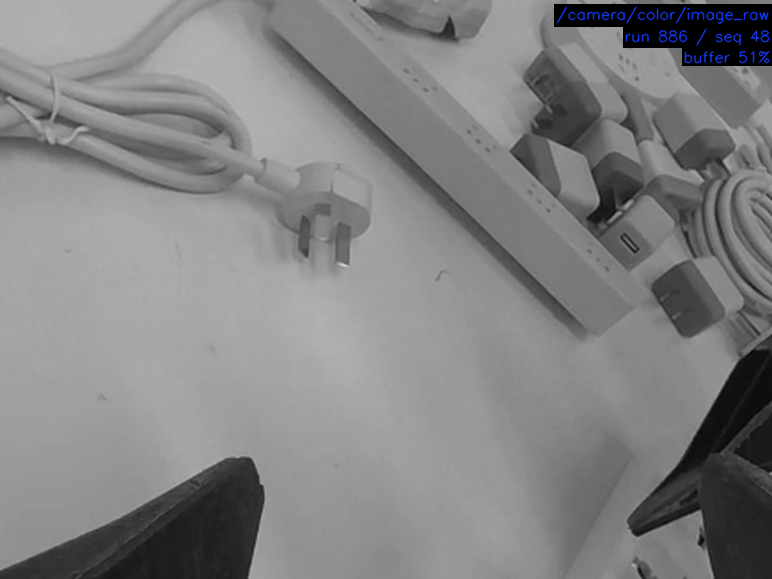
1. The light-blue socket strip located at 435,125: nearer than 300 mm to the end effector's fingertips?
yes
